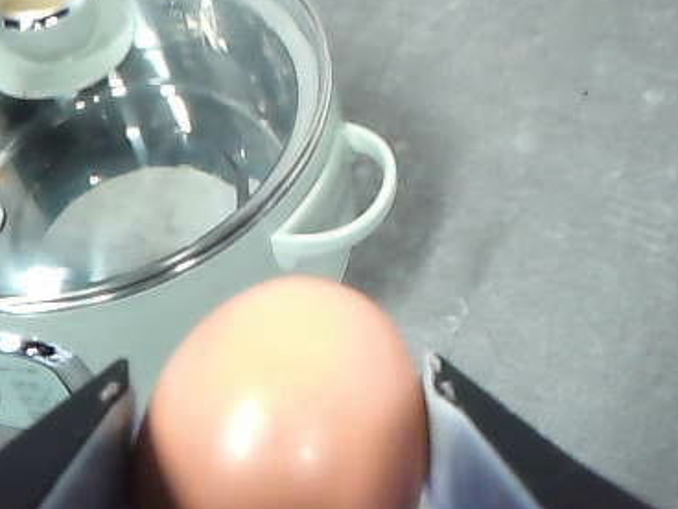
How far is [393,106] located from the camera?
0.553 m

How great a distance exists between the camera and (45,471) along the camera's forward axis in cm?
9.0

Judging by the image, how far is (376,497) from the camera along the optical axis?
0.106 m

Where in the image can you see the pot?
(360,192)

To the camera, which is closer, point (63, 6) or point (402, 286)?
point (63, 6)

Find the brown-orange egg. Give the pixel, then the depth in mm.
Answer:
(280, 473), 101 mm

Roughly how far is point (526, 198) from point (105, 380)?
413 millimetres

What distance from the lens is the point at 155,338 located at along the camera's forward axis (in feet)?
1.117

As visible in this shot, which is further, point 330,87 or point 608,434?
point 608,434

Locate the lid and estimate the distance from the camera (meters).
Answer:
[155,150], 0.505 meters

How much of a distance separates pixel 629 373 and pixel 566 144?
157 millimetres

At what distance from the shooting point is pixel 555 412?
422 mm

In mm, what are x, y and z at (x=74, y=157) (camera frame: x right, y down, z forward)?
(-162, -59, 497)

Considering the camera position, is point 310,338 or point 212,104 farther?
point 212,104

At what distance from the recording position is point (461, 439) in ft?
0.351

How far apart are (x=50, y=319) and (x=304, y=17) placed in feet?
0.626

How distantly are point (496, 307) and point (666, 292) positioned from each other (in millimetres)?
88

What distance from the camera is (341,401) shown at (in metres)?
0.109

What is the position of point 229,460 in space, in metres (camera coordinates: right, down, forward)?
(-0.014, 0.025, 0.103)

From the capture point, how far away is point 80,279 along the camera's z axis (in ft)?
1.521
